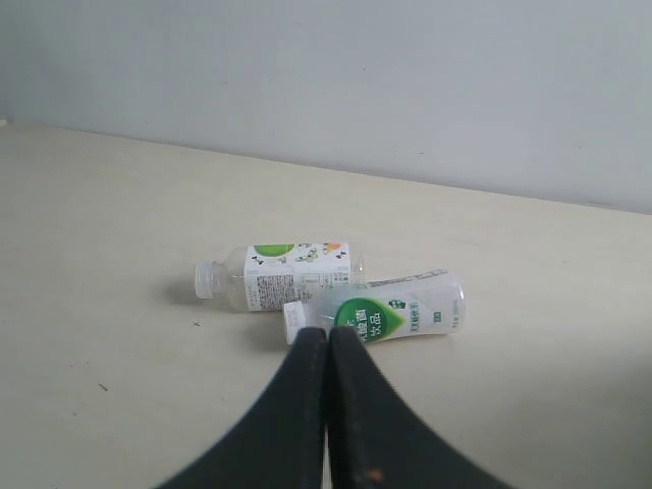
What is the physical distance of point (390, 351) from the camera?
0.510 metres

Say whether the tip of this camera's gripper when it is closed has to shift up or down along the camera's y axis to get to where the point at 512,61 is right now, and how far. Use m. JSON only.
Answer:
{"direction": "up", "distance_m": 0.244}

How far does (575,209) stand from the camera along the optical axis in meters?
0.721

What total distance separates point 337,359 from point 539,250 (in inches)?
24.01

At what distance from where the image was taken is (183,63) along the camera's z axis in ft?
2.715

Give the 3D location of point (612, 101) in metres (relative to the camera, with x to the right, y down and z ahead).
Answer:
(0.365, -0.156, 0.642)

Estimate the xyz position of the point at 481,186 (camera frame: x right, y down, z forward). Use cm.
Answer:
(24.2, -5.9, 77.6)

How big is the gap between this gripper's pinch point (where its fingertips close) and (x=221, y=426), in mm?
365

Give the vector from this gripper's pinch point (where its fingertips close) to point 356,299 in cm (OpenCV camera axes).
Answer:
(2.9, 3.9, 36.9)

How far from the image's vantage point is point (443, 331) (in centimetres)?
51.4

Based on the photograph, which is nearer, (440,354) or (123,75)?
(440,354)

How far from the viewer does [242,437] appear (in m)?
0.073

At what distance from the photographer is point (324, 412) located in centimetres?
9.9

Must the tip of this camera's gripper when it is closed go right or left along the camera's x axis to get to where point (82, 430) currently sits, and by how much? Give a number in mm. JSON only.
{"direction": "left", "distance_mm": 214}

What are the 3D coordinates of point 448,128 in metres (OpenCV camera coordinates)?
(0.182, -0.141, 0.738)

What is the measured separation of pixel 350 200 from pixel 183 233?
24.8cm

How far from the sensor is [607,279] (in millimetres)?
595

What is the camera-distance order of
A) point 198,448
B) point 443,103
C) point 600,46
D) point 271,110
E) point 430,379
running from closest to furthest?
point 198,448, point 430,379, point 600,46, point 443,103, point 271,110

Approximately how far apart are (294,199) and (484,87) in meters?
0.311

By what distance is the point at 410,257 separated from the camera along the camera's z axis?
2.097ft

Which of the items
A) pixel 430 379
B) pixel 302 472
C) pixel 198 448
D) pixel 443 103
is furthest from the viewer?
pixel 443 103

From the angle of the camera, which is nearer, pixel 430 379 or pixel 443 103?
pixel 430 379

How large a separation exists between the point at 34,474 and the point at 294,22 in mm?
615

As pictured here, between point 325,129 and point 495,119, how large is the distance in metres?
0.260

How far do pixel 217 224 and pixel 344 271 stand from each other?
0.865 ft

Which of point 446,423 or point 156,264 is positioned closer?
point 446,423

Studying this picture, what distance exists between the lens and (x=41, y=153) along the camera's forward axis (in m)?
0.912
